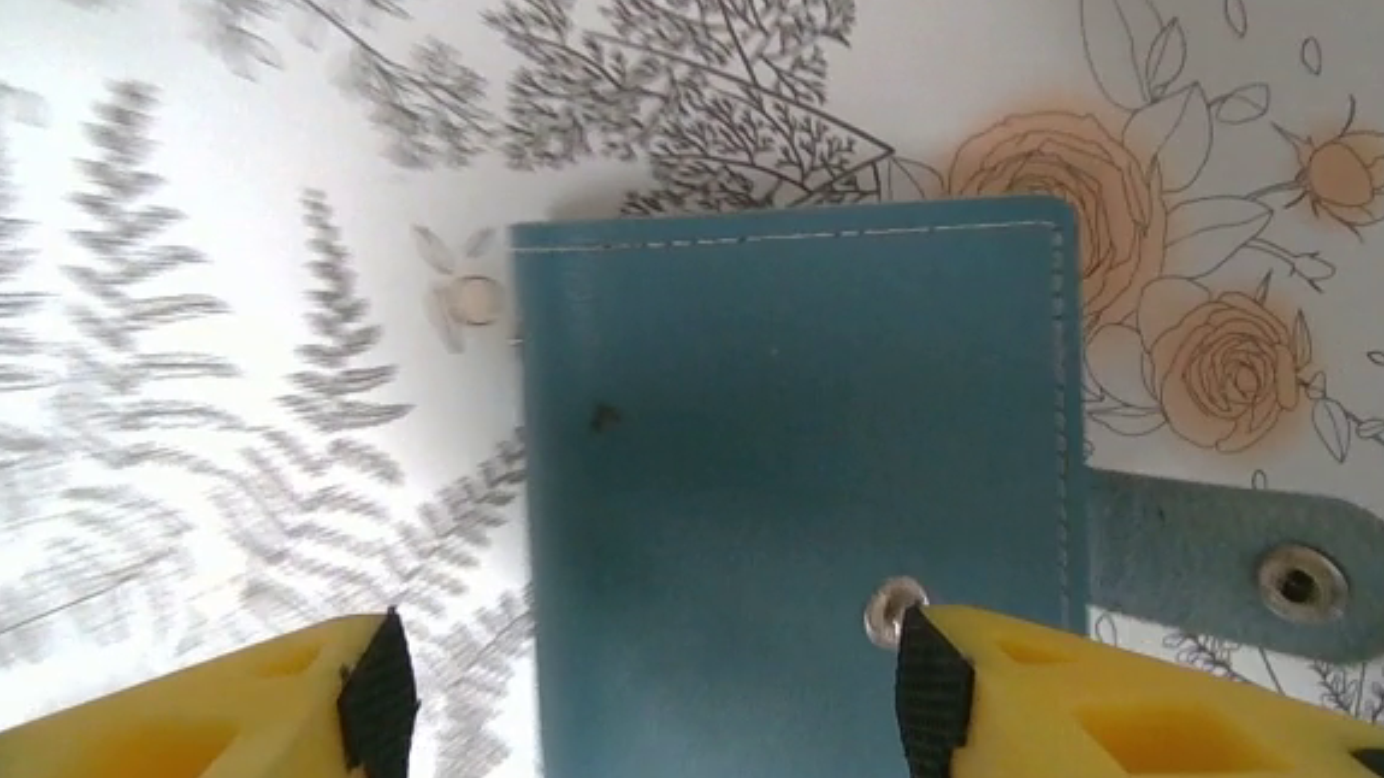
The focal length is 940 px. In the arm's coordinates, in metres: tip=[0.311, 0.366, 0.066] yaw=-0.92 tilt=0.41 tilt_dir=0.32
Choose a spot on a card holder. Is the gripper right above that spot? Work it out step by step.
Card holder: at (797, 490)
Where the gripper would land: (624, 556)
Error right in the picture ≈ 0.023 m
Error up in the picture ≈ 0.009 m
Picture right, in the arm's axes = (cos(yaw), sin(yaw)) = (cos(-0.92), sin(-0.92)) = (0.606, -0.796)
Picture up, in the arm's axes = (-sin(yaw), cos(yaw)) = (0.796, 0.606)
Move = error right × picture right + error up × picture up = 0.023 × (0.606, -0.796) + 0.009 × (0.796, 0.606) = (0.021, -0.013) m
Target = tip + move = (0.311, 0.366) + (0.021, -0.013) = (0.332, 0.353) m
Distance to move = √(0.021² + (-0.013)²) = 0.025 m
Lined up (within 0.02 m)? 0.025 ≥ 0.02, so no
